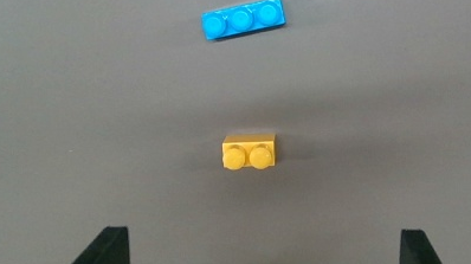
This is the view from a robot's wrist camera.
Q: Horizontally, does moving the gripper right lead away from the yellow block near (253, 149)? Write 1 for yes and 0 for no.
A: 1
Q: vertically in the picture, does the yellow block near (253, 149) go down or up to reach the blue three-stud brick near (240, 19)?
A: up
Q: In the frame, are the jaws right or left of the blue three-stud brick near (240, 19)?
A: right
